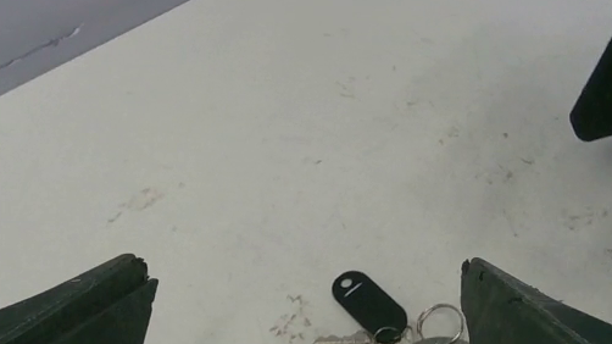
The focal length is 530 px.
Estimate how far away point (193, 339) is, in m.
0.272
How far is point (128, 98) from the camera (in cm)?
43.3
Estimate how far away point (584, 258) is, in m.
0.291
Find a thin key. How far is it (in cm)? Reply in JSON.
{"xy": [332, 342], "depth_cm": 26.4}
